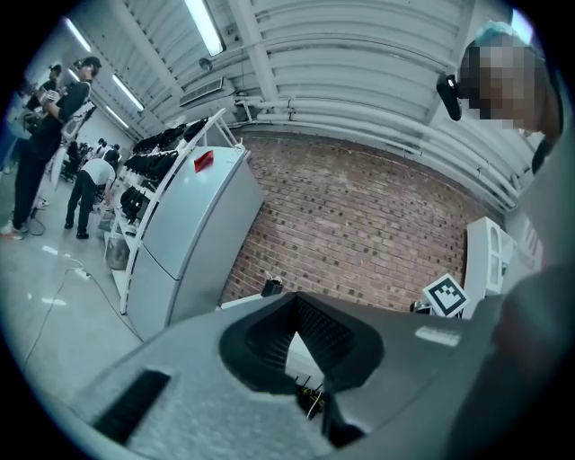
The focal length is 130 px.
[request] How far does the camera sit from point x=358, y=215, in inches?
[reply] I'd estimate 44.5 in.
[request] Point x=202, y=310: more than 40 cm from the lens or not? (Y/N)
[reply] Y.
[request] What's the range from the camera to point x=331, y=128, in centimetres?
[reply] It's 128.8 cm away.
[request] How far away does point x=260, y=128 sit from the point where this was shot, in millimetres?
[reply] The camera is 1769 mm from point x=260, y=128.
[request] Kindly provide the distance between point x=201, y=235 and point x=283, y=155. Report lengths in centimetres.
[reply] approx 128.6 cm
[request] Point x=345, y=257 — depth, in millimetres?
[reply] 1045 mm or so.
